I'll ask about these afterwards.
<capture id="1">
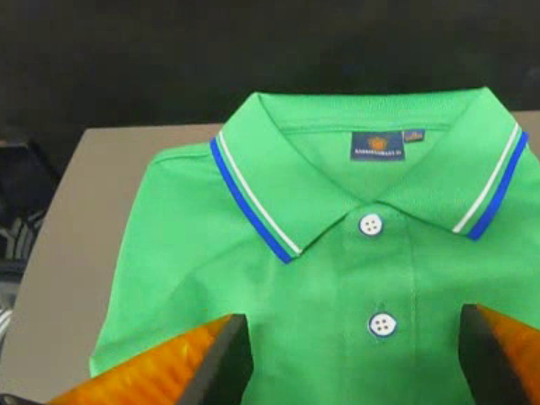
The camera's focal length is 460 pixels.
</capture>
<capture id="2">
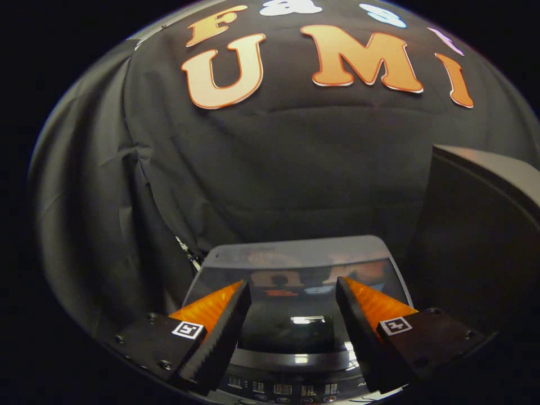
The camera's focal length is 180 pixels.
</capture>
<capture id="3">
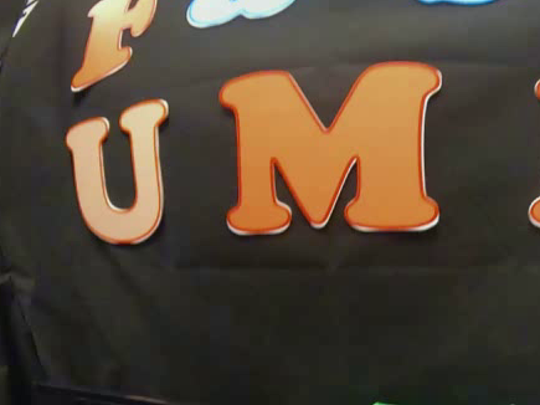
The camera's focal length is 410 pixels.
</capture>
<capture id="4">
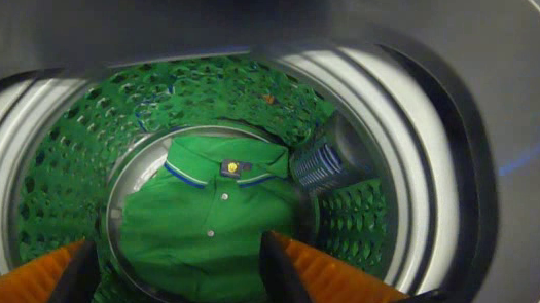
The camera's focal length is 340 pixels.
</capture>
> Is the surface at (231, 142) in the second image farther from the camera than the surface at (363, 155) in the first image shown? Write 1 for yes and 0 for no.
1
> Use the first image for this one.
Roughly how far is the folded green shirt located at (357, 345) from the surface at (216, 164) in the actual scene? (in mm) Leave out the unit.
136
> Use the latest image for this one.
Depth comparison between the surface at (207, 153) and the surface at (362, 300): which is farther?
surface at (207, 153)
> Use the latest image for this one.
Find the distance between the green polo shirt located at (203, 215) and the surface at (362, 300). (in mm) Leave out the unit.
211
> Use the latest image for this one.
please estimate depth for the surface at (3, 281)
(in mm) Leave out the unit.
85
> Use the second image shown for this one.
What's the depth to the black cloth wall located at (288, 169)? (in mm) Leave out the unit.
621
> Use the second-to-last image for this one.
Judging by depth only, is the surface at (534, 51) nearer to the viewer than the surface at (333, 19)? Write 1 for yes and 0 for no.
1
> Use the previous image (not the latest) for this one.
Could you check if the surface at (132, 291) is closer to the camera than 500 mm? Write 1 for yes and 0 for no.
0
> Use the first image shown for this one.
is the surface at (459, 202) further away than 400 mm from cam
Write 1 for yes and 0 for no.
0
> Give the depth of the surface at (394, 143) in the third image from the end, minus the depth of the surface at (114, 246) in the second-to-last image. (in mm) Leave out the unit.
-426
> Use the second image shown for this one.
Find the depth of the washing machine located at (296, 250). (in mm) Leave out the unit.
364
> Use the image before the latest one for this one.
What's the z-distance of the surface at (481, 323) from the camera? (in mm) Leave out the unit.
631
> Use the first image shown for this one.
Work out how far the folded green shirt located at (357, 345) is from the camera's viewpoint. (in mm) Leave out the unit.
153
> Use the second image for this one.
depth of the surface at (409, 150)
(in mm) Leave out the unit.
466
